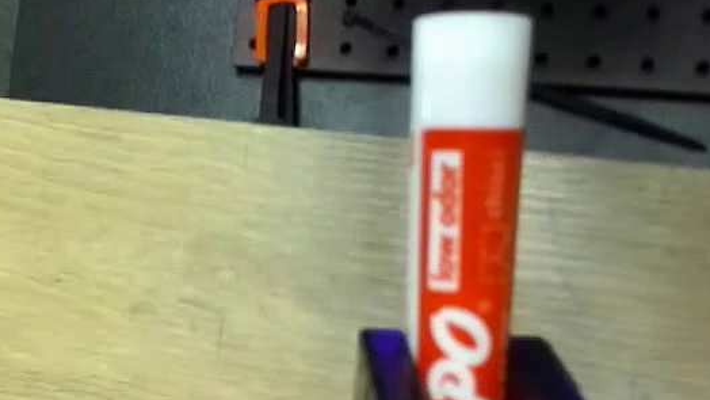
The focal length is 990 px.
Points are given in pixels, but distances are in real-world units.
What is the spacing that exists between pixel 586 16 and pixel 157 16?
0.23 m

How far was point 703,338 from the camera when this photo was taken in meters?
0.35

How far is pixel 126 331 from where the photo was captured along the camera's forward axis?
37.3 centimetres

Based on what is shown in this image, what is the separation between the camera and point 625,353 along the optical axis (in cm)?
34.9

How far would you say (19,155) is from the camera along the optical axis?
1.272ft

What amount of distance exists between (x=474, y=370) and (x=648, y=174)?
215mm

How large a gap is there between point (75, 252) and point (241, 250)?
6.7 cm

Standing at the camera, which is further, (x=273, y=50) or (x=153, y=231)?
(x=273, y=50)

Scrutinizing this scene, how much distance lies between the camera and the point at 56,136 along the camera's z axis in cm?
38.6

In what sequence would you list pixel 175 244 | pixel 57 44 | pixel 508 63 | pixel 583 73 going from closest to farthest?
pixel 508 63
pixel 175 244
pixel 583 73
pixel 57 44

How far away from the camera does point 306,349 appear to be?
0.36m

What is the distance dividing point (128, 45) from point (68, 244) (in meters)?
0.21

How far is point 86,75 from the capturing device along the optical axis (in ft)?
1.86

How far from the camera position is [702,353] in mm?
345

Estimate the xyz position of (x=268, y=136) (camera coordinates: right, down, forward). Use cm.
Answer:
(-3.3, -2.3, 37.5)

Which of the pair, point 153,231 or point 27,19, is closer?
point 153,231

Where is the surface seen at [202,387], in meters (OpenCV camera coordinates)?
(-0.058, 0.071, 0.367)
